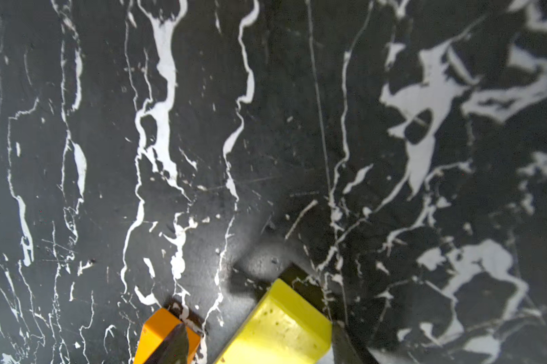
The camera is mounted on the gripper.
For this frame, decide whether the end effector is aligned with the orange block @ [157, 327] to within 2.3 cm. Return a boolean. False
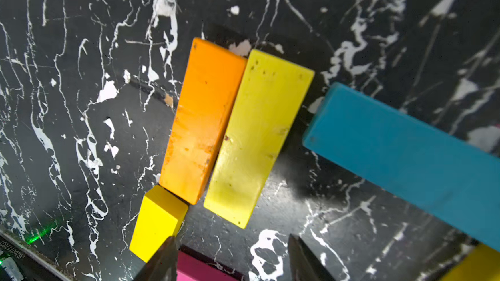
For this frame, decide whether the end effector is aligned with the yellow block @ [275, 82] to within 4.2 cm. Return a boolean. False
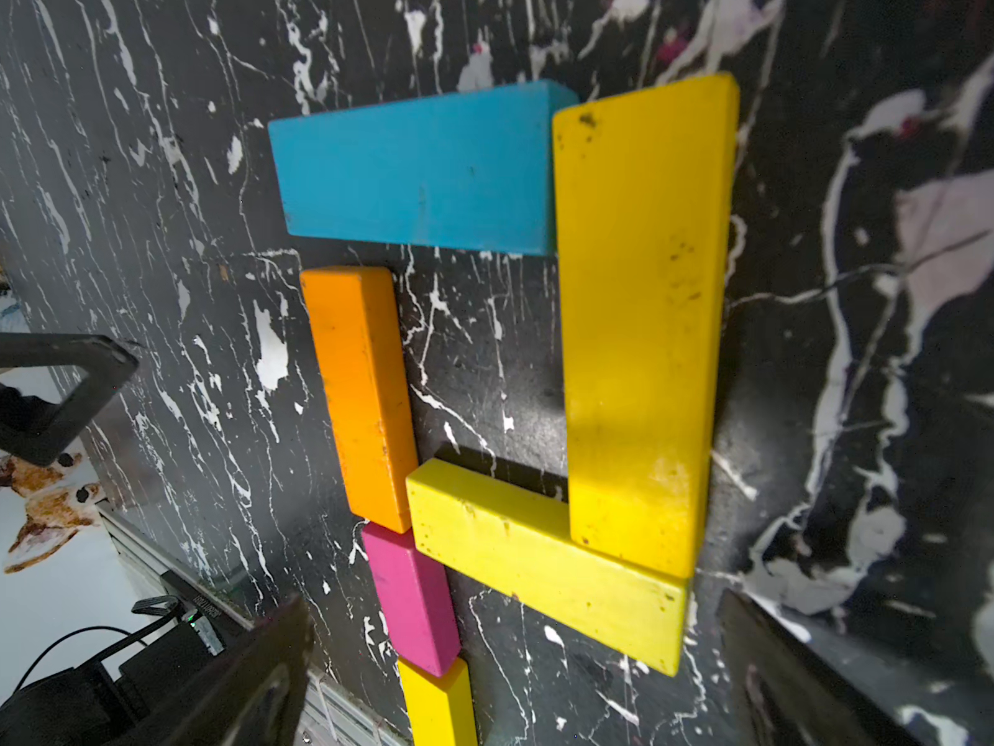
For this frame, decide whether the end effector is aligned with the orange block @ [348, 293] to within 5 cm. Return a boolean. False
